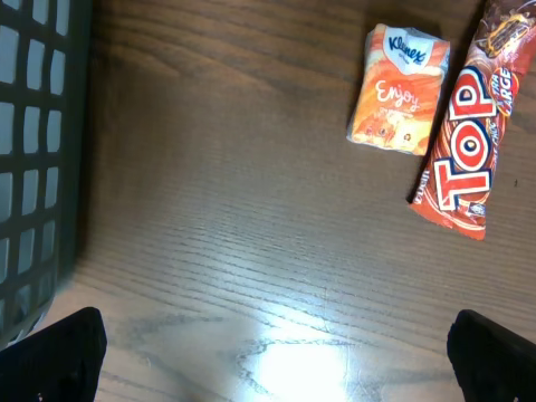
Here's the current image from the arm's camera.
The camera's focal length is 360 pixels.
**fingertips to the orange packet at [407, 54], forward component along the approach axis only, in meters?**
around 0.173 meters

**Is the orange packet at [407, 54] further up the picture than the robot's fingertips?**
yes

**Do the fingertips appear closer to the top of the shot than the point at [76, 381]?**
yes

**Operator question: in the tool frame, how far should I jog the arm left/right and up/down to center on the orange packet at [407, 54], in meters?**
right: 0.084 meters and up: 0.056 meters

